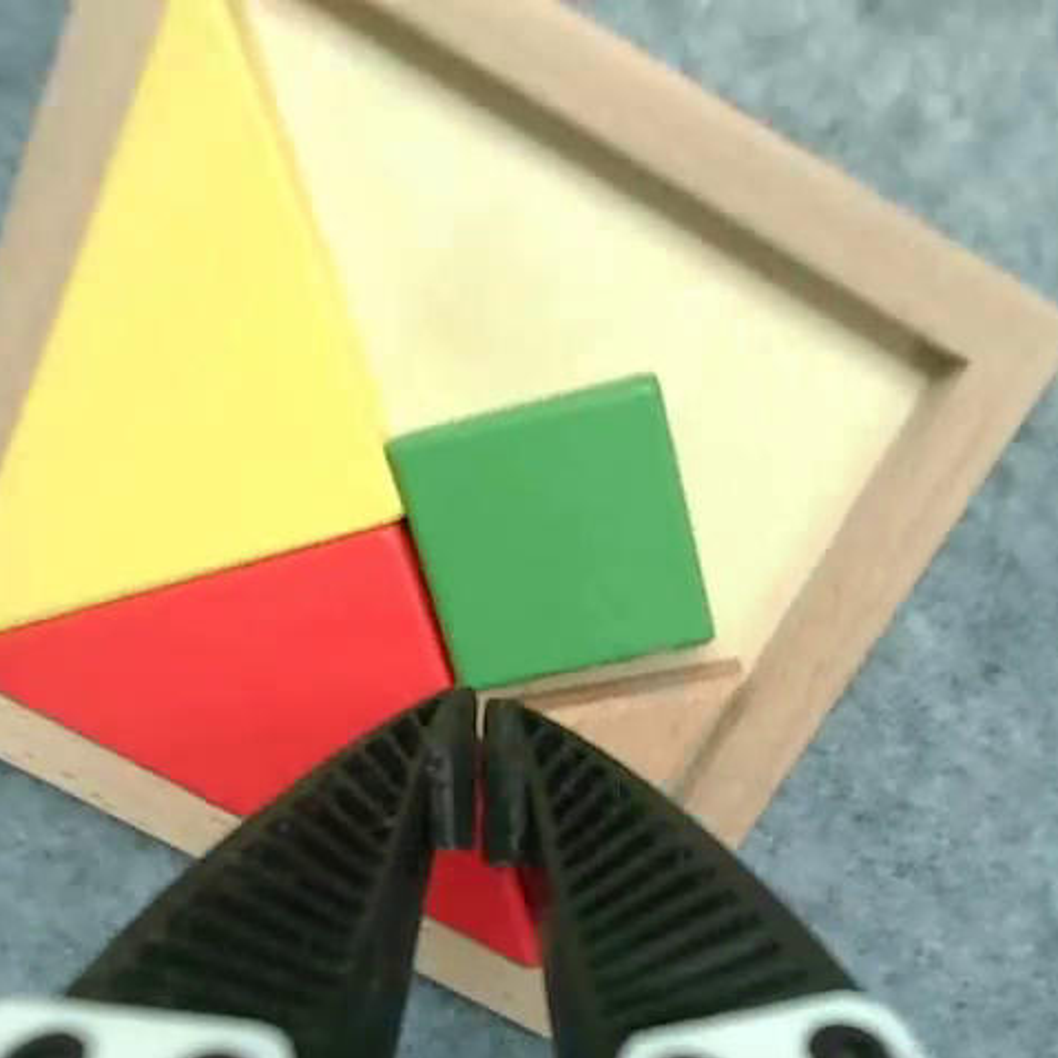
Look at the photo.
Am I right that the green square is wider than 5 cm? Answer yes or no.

no

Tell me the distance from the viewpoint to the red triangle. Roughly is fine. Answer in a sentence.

That's 14 cm.

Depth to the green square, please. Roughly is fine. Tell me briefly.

Looks like 13 cm.

